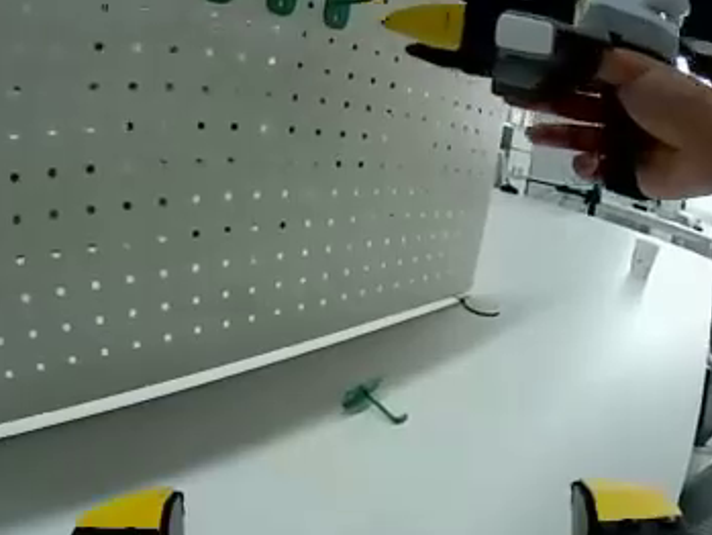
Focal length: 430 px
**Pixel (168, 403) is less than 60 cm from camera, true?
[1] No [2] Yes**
[2]

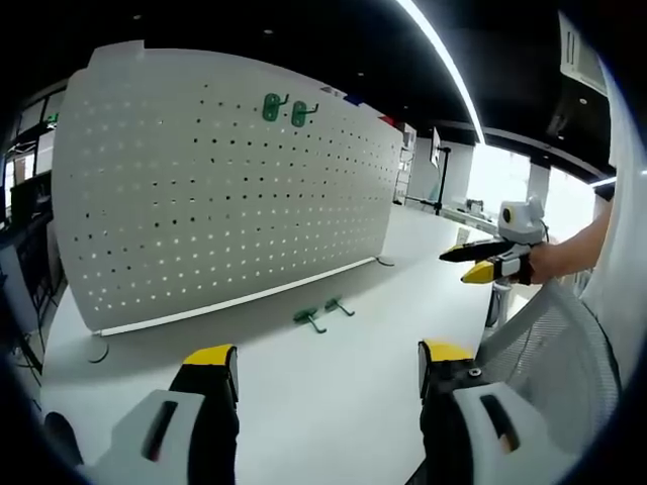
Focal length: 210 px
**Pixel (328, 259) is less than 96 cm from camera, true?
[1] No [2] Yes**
[2]

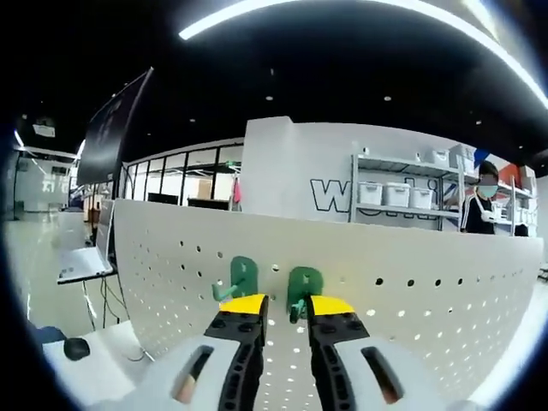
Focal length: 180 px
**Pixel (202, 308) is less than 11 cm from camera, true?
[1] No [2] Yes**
[1]

